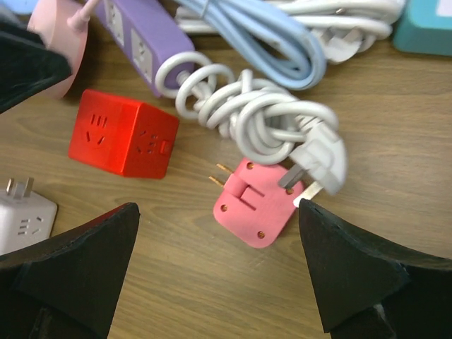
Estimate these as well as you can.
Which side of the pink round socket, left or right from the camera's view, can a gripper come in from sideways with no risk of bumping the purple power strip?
left
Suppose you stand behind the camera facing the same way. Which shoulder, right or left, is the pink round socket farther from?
right
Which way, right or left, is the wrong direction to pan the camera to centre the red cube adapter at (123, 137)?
right
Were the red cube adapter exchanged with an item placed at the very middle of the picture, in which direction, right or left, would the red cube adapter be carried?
right
